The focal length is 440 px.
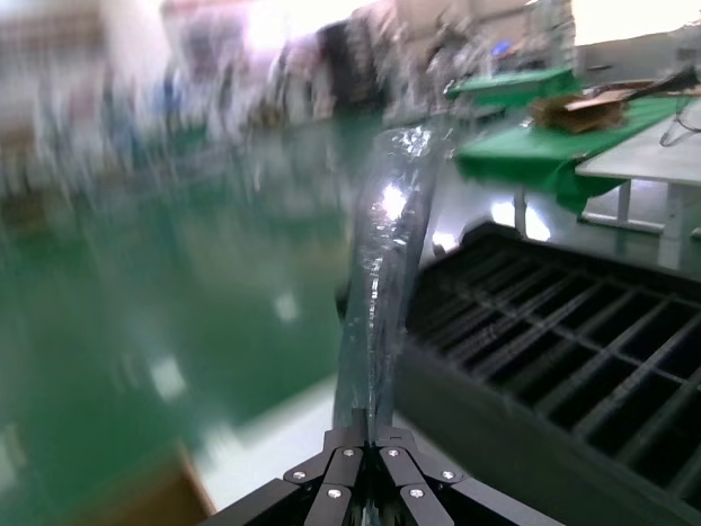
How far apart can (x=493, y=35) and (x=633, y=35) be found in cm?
151.0

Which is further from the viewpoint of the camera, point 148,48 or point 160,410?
point 148,48

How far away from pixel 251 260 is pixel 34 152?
155.89 inches

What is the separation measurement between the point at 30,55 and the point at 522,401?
6656mm

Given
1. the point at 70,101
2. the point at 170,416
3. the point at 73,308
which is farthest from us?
the point at 70,101

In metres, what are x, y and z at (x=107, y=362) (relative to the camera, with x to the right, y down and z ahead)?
(-1.388, 0.568, 2.506)

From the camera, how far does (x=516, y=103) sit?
4151 mm

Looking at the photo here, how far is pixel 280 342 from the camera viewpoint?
91.87 inches

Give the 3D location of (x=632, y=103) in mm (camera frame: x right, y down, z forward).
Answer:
(1300, -736, 2016)

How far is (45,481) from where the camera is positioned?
178.9 cm

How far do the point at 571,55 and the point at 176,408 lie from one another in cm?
502.8

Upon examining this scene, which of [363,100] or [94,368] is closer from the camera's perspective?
[94,368]

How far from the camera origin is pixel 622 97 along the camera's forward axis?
1.752m

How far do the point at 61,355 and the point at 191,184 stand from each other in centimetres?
398.0

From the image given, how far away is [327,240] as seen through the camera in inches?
135.63

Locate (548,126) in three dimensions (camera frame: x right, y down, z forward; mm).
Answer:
(878, -605, 1950)

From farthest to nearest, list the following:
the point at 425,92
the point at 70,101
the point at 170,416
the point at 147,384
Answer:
the point at 425,92 > the point at 70,101 > the point at 147,384 > the point at 170,416

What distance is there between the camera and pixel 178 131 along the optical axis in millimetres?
6059

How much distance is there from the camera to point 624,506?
1.134 feet

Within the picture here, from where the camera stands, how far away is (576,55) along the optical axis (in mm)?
4993

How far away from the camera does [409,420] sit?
59.5 cm

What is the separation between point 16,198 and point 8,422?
437.3 centimetres
